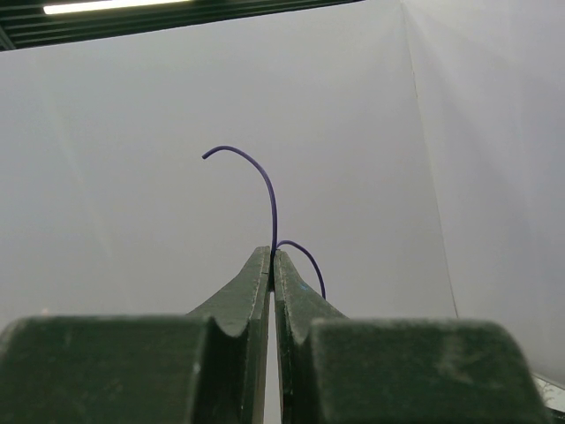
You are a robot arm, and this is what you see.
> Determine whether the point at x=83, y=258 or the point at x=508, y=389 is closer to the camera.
the point at x=508, y=389
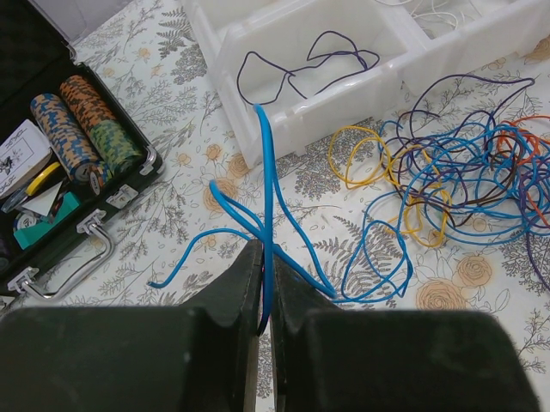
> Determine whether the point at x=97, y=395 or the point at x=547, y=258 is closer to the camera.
the point at x=97, y=395
